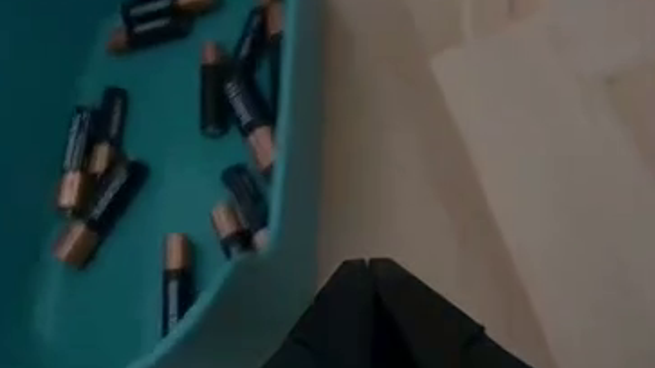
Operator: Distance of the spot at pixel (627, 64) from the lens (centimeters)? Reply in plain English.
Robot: Somewhere near 18.6 cm.
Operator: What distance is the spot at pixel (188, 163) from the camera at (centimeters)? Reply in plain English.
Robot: 23.3 cm.
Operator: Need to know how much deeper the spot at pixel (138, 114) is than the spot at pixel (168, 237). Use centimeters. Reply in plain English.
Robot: The gap is 4.1 cm.
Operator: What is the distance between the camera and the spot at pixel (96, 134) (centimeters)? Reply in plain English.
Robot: Approximately 24.8 cm.
